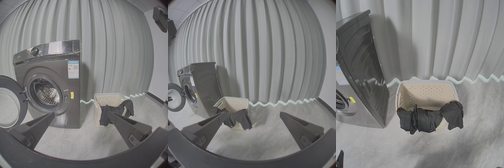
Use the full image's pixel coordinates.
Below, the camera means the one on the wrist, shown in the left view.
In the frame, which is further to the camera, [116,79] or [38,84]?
[116,79]

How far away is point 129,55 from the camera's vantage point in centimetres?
86.4

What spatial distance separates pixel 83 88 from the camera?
1.000 metres

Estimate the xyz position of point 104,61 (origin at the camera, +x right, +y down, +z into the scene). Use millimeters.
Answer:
(330, -354, 846)

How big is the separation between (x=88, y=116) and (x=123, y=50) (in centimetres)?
124.7

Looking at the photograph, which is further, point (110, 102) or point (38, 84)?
point (110, 102)

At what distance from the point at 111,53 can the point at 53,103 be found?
1109 millimetres

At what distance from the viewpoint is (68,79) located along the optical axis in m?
0.354

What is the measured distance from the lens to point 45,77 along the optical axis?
0.343 metres

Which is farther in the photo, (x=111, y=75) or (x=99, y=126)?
(x=111, y=75)

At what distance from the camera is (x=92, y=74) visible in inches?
37.58

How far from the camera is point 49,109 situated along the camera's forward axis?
435 mm

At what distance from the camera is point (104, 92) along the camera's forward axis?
3.566 feet

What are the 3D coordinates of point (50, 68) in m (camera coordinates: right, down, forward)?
(-0.215, -0.100, 0.320)

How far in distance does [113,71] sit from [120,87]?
17.41 inches

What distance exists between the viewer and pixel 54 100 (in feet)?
1.943

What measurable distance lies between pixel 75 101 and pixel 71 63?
26.9 cm
